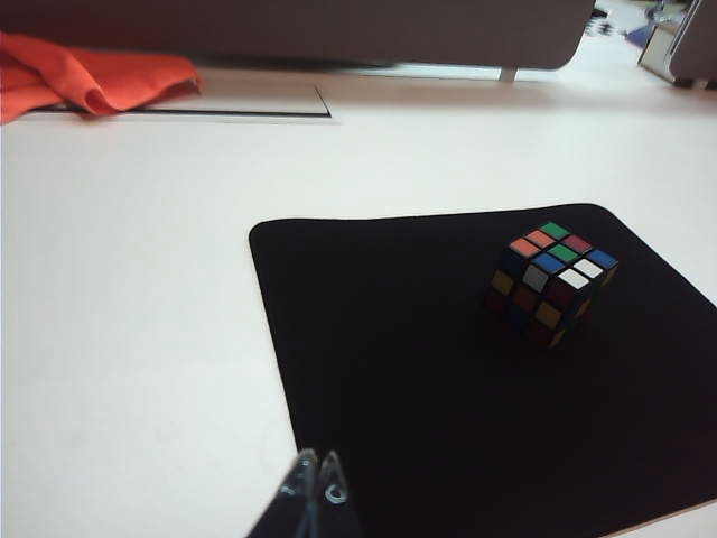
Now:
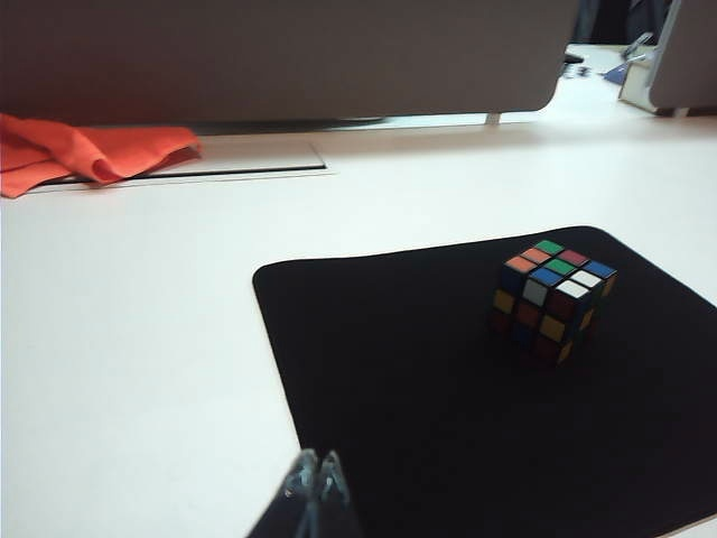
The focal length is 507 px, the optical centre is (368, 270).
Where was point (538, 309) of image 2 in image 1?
[536, 295]
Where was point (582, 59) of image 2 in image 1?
[605, 14]
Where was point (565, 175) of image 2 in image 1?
[575, 145]
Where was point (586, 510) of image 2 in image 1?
[561, 500]
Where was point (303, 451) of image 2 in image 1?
[291, 421]
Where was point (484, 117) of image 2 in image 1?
[499, 71]
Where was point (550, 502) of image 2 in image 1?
[528, 489]
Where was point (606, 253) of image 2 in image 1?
[608, 236]
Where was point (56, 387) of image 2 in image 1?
[45, 336]
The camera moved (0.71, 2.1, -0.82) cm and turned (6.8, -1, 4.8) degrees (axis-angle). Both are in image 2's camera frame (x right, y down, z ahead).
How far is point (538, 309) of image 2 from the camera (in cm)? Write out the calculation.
Same point in image 1: (536, 295)
Lens distortion: small
Without the rotation = (536, 295) rotated by (-6.8, 1, -4.8) degrees = (552, 341)
Disparity in y = 341 - 309 = 32 px
Pixels from centre = 341 - 270 = 71 px
Depth = (focal length * move down - pixels from centre * move ahead) / disparity = (507 * 2.1 - 71 * (-0.82)) / 32 = (1064.7 - (-58.22)) / 32 = 1122.92 / 32 = 35.1 cm
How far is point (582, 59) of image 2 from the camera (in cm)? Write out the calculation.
Same point in image 1: (605, 14)
Lens distortion: small
Without the rotation = (605, 14) rotated by (-6.8, 1, -4.8) degrees = (584, 66)
Disparity in y = 66 - 59 = 7 px, too small to triangulate
Estimated depth ~ 132.3 cm
